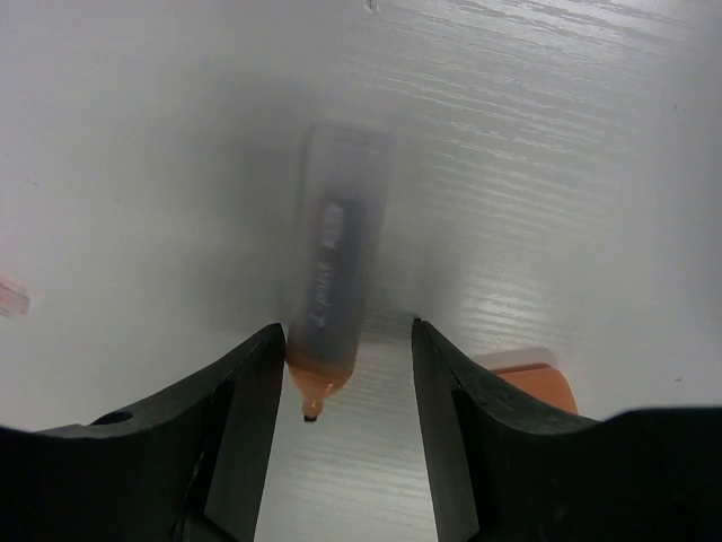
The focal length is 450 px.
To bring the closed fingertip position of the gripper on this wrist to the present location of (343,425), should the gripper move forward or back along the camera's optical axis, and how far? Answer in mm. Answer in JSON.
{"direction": "forward", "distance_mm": 23}

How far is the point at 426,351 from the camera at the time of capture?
0.396ft

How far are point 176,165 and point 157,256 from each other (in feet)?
0.105

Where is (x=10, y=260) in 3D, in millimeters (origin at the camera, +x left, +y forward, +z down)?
(120, 150, -5)

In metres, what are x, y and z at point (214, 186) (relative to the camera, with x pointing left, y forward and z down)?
(0.045, 0.136, -0.027)

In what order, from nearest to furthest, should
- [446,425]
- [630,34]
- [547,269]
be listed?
[446,425] → [630,34] → [547,269]

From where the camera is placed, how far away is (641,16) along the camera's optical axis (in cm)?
11.3

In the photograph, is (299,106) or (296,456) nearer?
(299,106)

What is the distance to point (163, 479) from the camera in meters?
0.060

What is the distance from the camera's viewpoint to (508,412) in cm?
7.6

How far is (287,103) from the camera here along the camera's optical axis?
0.126 m

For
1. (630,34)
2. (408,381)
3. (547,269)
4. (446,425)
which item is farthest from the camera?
(408,381)

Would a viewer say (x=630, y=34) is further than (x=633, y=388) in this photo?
No

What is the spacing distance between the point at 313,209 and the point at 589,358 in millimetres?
107

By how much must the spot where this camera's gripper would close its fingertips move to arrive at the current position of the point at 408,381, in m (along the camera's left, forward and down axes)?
(-0.022, 0.013, 0.019)

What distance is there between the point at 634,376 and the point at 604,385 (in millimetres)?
11

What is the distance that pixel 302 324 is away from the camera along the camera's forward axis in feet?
0.468

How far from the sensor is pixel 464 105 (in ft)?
0.405

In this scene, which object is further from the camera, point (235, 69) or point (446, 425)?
point (235, 69)

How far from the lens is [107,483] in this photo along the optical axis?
0.170ft

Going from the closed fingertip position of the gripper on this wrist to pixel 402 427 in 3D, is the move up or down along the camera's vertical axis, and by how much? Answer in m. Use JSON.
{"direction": "down", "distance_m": 0.039}

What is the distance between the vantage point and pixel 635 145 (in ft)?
0.410

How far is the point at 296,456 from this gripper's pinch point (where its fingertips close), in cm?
6.6

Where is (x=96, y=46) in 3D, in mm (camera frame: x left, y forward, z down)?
(74, 122, -63)

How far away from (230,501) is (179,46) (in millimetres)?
115

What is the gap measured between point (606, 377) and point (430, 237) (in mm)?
83

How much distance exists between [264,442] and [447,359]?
5.4 cm
